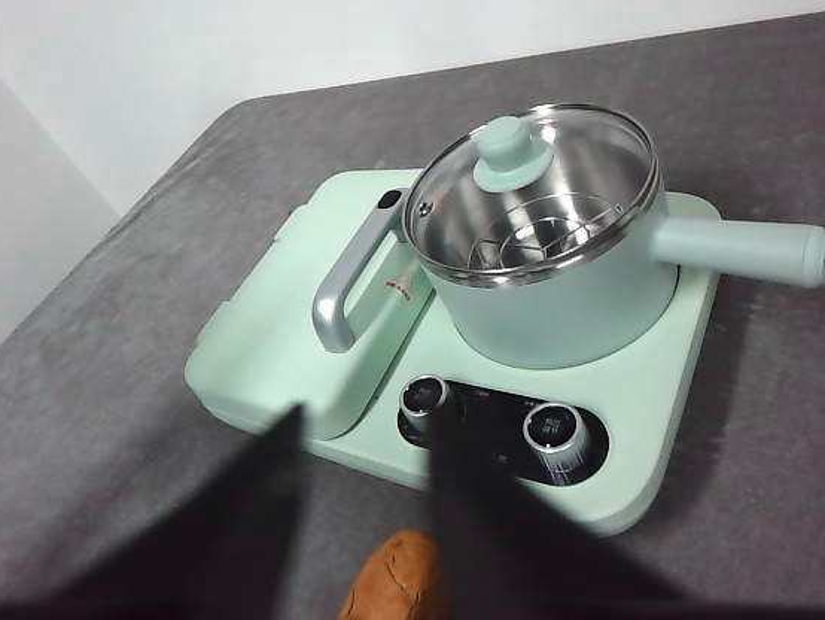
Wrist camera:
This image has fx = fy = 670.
With respect to the gripper tips, the lateral displacement of the potato located at (396, 580) is 0.02 metres right.
Measured along the approach axis, the fingertips are short of the potato located at (396, 580) by 0.18 metres.
On the wrist cam picture, the potato located at (396, 580) is away from where the fingers aim, vertically, by 0.23 metres down.
